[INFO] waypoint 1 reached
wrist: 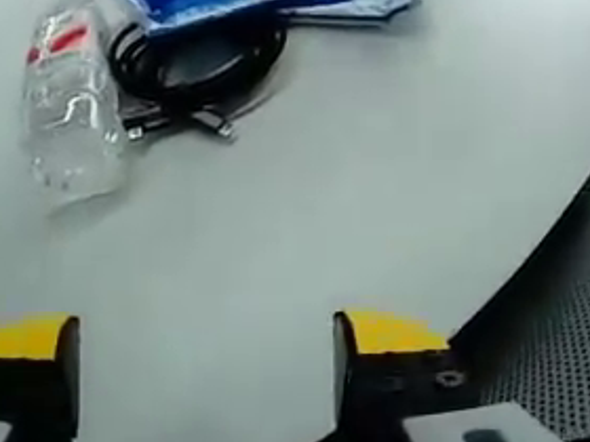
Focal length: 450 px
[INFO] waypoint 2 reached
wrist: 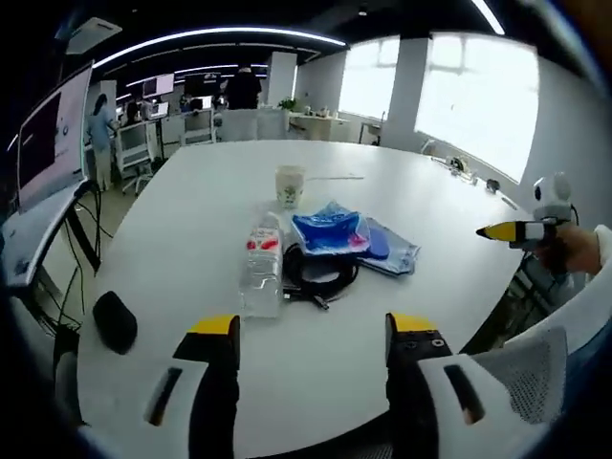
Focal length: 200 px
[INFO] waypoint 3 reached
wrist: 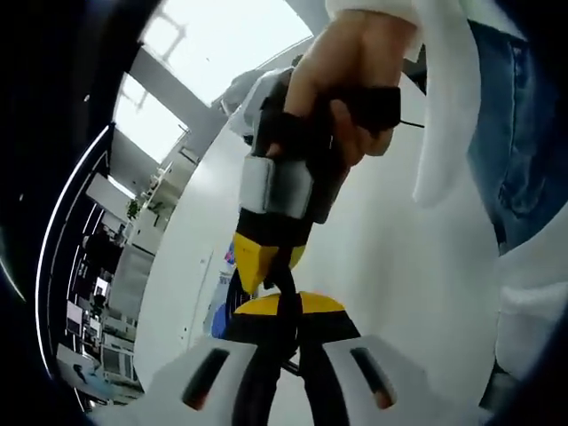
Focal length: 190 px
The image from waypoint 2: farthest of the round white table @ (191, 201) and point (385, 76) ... Point (385, 76).
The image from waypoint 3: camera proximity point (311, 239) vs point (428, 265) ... Point (428, 265).
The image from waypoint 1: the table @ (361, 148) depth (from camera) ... 0.23 m.
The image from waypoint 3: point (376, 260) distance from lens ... 0.22 m.
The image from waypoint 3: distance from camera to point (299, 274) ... 0.28 m.
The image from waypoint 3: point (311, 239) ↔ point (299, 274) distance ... 0.06 m.
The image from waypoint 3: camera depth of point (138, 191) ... 4.29 m.
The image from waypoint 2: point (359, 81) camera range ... 3.32 m.
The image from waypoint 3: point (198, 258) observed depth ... 0.48 m.
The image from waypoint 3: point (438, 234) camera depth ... 0.18 m.
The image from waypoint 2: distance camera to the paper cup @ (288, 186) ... 0.41 m.
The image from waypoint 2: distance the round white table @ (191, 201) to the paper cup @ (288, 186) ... 0.25 m.
